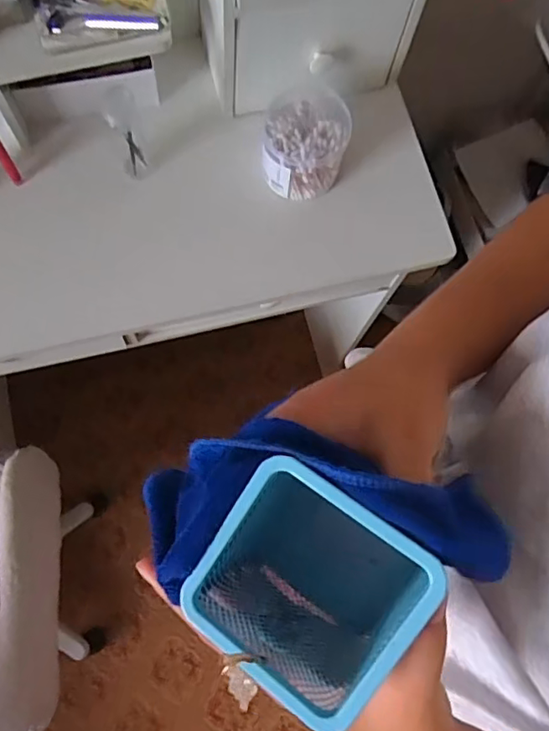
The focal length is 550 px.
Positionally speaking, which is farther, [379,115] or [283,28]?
[379,115]

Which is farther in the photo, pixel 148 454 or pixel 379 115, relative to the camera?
pixel 148 454

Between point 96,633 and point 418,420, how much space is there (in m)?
1.23

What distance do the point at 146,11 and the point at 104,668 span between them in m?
1.23

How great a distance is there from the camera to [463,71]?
3.543 ft

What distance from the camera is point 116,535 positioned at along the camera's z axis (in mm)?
1306

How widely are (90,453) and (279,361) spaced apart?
573mm

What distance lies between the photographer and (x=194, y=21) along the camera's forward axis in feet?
2.48

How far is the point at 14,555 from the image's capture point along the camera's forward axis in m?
0.71

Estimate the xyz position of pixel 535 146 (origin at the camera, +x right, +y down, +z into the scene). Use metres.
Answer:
(0.520, -0.437, 1.198)

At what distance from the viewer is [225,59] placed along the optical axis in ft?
2.15

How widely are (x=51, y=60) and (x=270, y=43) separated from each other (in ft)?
0.81

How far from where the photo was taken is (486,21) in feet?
3.20

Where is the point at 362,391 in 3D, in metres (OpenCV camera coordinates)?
(0.037, 0.012, 0.240)

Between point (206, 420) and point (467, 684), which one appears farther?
point (206, 420)

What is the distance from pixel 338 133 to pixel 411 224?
15.7cm

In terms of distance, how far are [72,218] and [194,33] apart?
11.82 inches

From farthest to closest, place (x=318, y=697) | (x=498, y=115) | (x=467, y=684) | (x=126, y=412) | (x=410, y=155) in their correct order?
(x=126, y=412) > (x=498, y=115) > (x=410, y=155) > (x=467, y=684) > (x=318, y=697)

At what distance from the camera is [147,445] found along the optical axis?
151.8cm

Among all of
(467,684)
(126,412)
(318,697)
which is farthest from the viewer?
(126,412)

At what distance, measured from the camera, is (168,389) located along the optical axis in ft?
4.85

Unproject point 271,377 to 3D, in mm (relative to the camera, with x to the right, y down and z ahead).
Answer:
(-14, 37, 1585)

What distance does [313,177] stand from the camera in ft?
2.20
